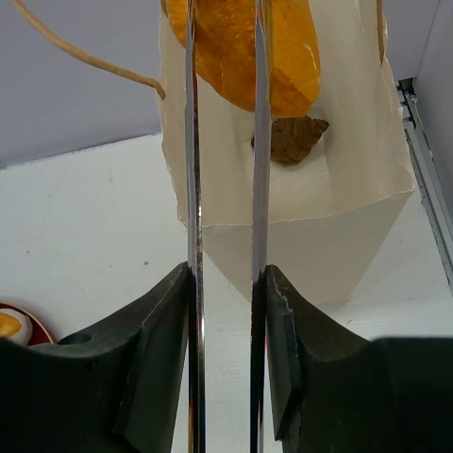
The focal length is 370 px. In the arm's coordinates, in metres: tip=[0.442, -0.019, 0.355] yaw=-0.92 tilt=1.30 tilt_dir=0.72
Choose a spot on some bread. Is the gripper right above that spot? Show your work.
Bread: at (235, 47)
Where the gripper would land: (298, 352)
Offset right in the picture: about 0.009 m, after correcting for the viewing angle (in raw pixels, the point is left of the landing spot)
Offset up in the picture: about 0.083 m
Picture right, in the arm's axes = (cos(yaw), sin(yaw)) = (cos(-0.92), sin(-0.92)) = (0.606, -0.796)
Picture up, in the arm's axes = (-sin(yaw), cos(yaw)) = (0.796, 0.606)
Move = offset right * picture right + offset up * picture up = 0.009 * (0.606, -0.796) + 0.083 * (0.796, 0.606) = (0.072, 0.043) m
Goal = tip + move = (0.442, -0.019) + (0.072, 0.043) = (0.514, 0.024) m
Distance to move = sqrt(0.072^2 + 0.043^2) = 0.084 m
Lined up (within 0.02 m)? 0.084 >= 0.02, so no
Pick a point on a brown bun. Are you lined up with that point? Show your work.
Brown bun: at (290, 138)
Where the gripper would land: (298, 352)
Offset right in the picture: about 0.007 m, after correcting for the viewing angle (in raw pixels, the point is left of the landing spot)
Offset up in the picture: about 0.265 m
Picture right, in the arm's axes = (cos(yaw), sin(yaw)) = (cos(-0.92), sin(-0.92)) = (0.606, -0.796)
Picture up, in the arm's axes = (-sin(yaw), cos(yaw)) = (0.796, 0.606)
Move = offset right * picture right + offset up * picture up = 0.007 * (0.606, -0.796) + 0.265 * (0.796, 0.606) = (0.215, 0.155) m
Goal = tip + move = (0.442, -0.019) + (0.215, 0.155) = (0.657, 0.136) m
Distance to move = sqrt(0.215^2 + 0.155^2) = 0.265 m
Lined up (within 0.02 m)? 0.265 >= 0.02, so no
